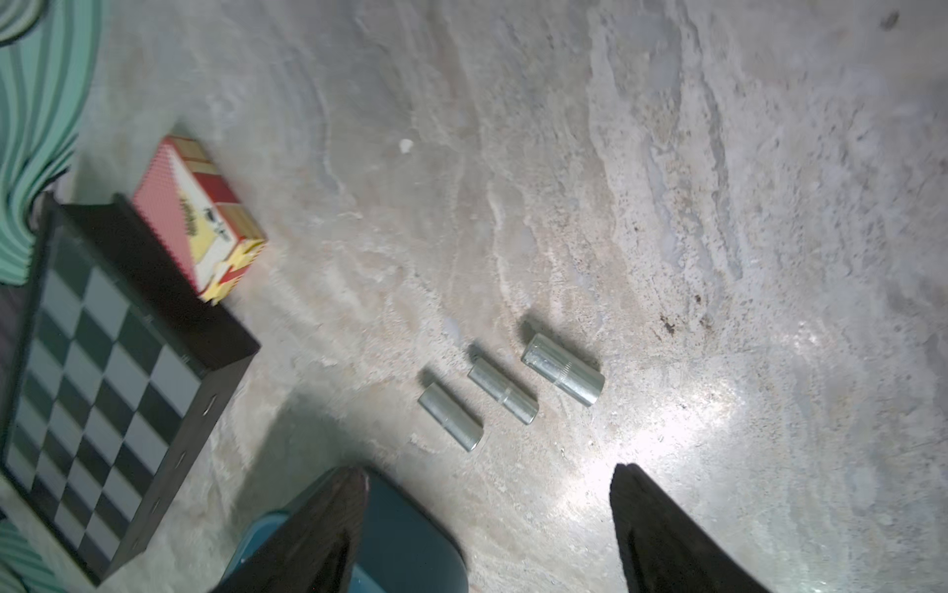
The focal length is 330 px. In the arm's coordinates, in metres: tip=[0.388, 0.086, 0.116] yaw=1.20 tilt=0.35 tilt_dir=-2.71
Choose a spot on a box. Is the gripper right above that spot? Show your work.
Box: pixel (205, 229)
Where the gripper would land: (528, 349)
Offset right in the image ≈ -0.234 m
Offset up in the image ≈ 0.058 m
Image right, in the arm's axes = (cos(yaw), sin(yaw)) = (cos(1.20), sin(1.20)) = (0.362, 0.932)
Image up, in the arm's axes = (-sin(yaw), cos(yaw)) = (-0.932, 0.362)
Move = offset right × image right + offset up × image up = -0.234 × (0.362, 0.932) + 0.058 × (-0.932, 0.362) = (-0.139, -0.197) m
Target = tip + move = (0.388, 0.086) + (-0.139, -0.197) = (0.249, -0.111) m
Length of the move = √((-0.139)² + (-0.197)²) = 0.241 m
Lined up (within 0.02 m)? 0.241 ≥ 0.02, so no
